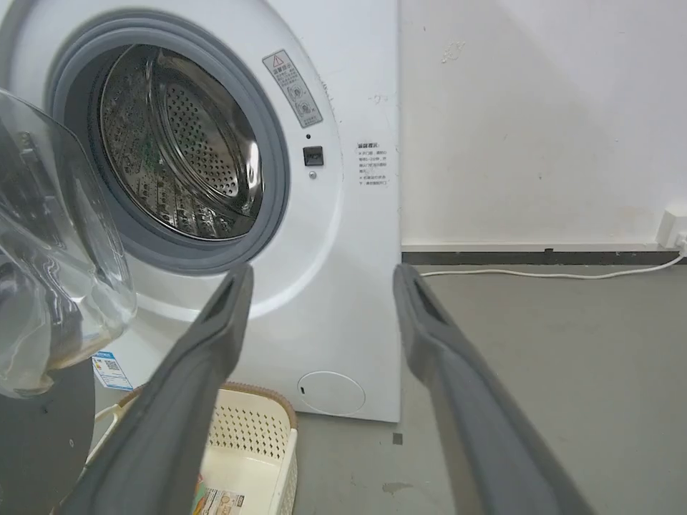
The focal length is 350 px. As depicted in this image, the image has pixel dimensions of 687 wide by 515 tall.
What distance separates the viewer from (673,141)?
79.4 cm

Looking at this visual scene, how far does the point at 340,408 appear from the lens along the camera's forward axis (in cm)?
59.7

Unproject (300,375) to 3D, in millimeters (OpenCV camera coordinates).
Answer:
(-71, 192, 568)

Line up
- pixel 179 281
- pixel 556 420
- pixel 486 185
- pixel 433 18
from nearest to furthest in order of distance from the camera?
pixel 179 281 < pixel 556 420 < pixel 433 18 < pixel 486 185

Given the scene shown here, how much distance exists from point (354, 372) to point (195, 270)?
28.7 cm

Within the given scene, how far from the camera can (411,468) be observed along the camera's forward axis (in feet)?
1.85

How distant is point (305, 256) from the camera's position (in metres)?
0.47

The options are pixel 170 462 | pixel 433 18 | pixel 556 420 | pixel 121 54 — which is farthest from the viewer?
pixel 433 18

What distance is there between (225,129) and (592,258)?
0.96m

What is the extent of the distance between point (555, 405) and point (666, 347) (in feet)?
0.95

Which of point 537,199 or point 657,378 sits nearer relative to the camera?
point 657,378

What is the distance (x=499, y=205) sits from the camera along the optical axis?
0.91m

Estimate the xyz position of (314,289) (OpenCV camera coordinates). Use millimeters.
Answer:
(-40, 42, 471)

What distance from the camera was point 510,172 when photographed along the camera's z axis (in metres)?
0.87

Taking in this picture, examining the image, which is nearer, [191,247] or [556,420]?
[191,247]

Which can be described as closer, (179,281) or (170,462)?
(170,462)

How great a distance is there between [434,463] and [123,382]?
596mm

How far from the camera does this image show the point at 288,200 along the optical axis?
43.4cm

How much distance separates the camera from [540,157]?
844 millimetres

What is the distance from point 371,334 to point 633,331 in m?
0.63

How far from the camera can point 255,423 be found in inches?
21.68

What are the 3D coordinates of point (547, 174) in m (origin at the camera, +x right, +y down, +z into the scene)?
(0.477, -0.197, 0.861)

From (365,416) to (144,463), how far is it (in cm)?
60.1
